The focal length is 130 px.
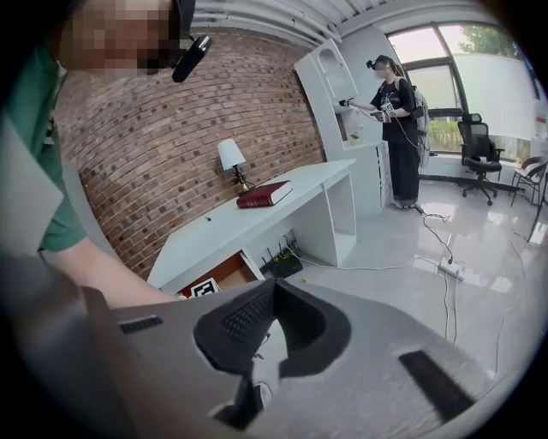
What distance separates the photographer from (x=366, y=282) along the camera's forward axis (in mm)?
717

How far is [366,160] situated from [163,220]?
70.37 inches

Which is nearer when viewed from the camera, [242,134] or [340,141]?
[242,134]

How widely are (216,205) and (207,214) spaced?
12.4cm

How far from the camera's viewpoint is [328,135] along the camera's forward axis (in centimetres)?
122.8

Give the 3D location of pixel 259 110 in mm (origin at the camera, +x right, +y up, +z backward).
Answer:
(-151, 912, -930)

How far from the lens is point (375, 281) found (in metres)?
0.69

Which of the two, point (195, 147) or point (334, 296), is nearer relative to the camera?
point (334, 296)

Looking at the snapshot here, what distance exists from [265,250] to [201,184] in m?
0.72

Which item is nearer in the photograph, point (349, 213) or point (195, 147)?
point (195, 147)

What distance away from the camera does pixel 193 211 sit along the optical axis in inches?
31.46

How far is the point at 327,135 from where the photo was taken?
1245mm

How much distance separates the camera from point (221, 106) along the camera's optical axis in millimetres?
762

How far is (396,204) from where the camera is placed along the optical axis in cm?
121.2

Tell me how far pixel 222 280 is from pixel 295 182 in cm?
60.9

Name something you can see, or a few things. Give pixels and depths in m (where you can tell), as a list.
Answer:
- black office chair (479, 150)
- large window (487, 69)
- red brick wall (171, 128): 0.613 m

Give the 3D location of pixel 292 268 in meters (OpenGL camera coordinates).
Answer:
(0.134, -0.446, -1.028)

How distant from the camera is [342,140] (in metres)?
1.60
